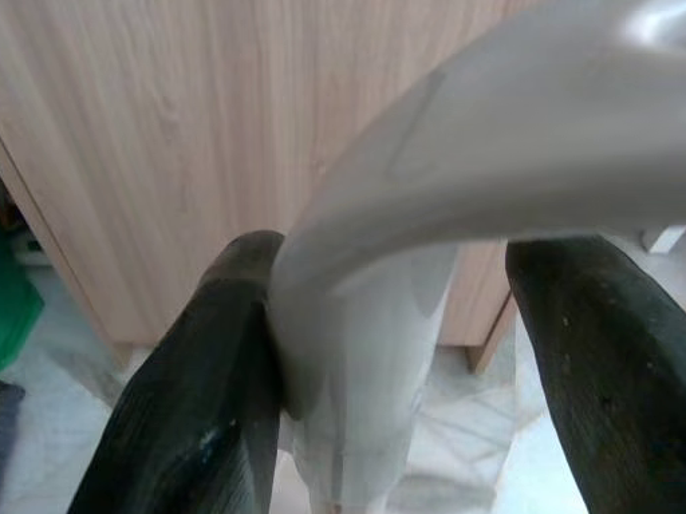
Which of these is closer to the viewer: the surface at (14, 285) or the surface at (501, 317)?
Answer: The surface at (501, 317).
Figure out whether the surface at (426, 261) or the surface at (438, 3) is nearer the camera.
Answer: The surface at (426, 261).
Check which of the surface at (480, 316) and the surface at (533, 186) is farther from the camera.
Answer: The surface at (480, 316).
What's the z-distance of the surface at (243, 31) from the camera, in centimeters?
Answer: ~41.1 centimeters.
Estimate, in the real 3D scene, the distance from the surface at (243, 31) to the surface at (14, 285). Report lengths in centimeters.
Answer: ~66.0 centimeters.
